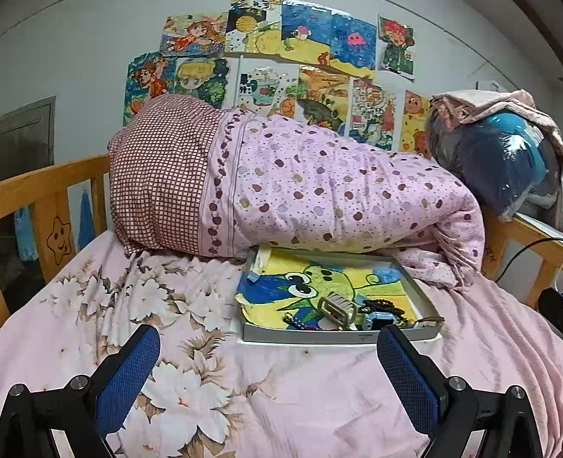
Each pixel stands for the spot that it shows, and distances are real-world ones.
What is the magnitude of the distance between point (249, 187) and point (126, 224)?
10.52 inches

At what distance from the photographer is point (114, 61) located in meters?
0.850

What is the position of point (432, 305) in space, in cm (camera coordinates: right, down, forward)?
(28.4, 13.5, 40.9)

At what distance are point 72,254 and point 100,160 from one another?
0.250 m

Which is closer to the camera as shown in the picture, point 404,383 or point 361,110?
point 404,383

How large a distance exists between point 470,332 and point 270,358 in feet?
1.207

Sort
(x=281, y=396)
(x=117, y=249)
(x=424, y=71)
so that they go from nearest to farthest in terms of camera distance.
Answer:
(x=281, y=396) < (x=117, y=249) < (x=424, y=71)

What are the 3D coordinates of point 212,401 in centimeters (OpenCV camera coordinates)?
(-7.4, 18.7, 23.0)

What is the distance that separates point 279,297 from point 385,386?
236mm

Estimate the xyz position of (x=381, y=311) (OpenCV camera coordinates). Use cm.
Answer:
(16.2, 12.8, 37.6)

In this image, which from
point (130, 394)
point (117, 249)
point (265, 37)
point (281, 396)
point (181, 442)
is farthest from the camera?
point (265, 37)

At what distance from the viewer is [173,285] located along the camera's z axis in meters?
0.431

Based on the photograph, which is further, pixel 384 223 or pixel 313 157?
pixel 313 157

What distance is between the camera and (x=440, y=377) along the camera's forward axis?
0.064 meters

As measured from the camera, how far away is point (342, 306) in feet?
1.181

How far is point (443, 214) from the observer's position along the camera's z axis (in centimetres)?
48.9

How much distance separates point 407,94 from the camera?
1.133 meters

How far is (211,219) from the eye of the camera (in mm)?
471

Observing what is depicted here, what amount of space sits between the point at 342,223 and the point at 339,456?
388 millimetres

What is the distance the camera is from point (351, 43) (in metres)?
1.005

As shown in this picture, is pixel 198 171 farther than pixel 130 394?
Yes

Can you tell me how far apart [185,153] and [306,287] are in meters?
0.362

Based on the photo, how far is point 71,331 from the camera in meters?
0.250
